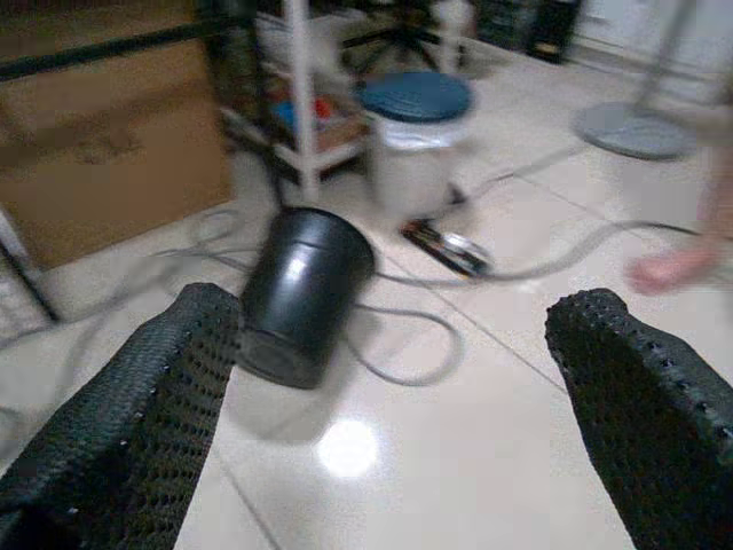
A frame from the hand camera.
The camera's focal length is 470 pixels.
nearer the camera? point (296,49) or the black bin @ (300,295)
The black bin @ (300,295)
How far into the scene is point (254,456), counting from the camera?
760 mm
Depth of point (391,415) from the viewer?
811 mm
How far is point (466,260) from me, looking through this camera?
1051 mm
What's the camera's distance to point (624,426)?
76 mm
Which has the larger depth value, point (438,391) or point (183,297)?
Point (438,391)
